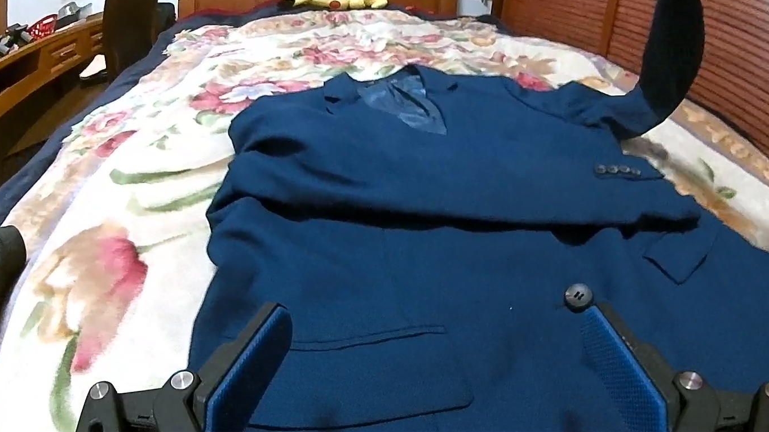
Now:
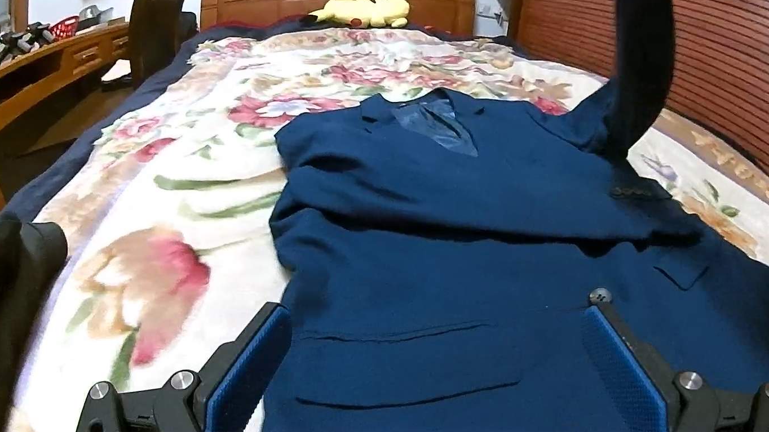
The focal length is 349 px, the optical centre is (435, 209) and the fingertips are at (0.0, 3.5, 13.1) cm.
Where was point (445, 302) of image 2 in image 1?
[388, 303]
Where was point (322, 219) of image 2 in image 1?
[258, 209]
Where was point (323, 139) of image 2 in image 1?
[273, 121]
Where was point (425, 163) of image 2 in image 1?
[384, 142]
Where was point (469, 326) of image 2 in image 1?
[413, 333]
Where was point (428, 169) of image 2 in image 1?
[386, 150]
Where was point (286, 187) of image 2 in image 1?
[227, 174]
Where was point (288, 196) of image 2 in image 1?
[228, 184]
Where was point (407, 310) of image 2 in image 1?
[340, 312]
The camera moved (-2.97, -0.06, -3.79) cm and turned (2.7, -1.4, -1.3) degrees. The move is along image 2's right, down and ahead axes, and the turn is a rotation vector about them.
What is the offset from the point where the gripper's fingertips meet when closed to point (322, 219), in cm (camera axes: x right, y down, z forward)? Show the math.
In image 1: (258, 209)
Lens distortion: too large to triangulate
Depth by eye ≈ 26.5 cm
Right of the camera ≈ -9.0 cm
Down from the camera ≈ 0.8 cm
From the fingertips = (right, down, depth) - fingertips = (-9.0, 0.8, 26.5) - (0.0, 3.5, 13.1) = (-9.0, -2.7, 13.4) cm
Between the fingers? no
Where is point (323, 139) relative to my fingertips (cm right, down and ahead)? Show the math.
In image 1: (273, 121)
Lens distortion: too large to triangulate
Depth by eye ≈ 33.0 cm
Right of the camera ≈ -11.1 cm
Down from the camera ≈ -6.9 cm
From the fingertips = (right, down, depth) - fingertips = (-11.1, -6.9, 33.0) - (0.0, 3.5, 13.1) = (-11.1, -10.4, 19.9) cm
Between the fingers? no
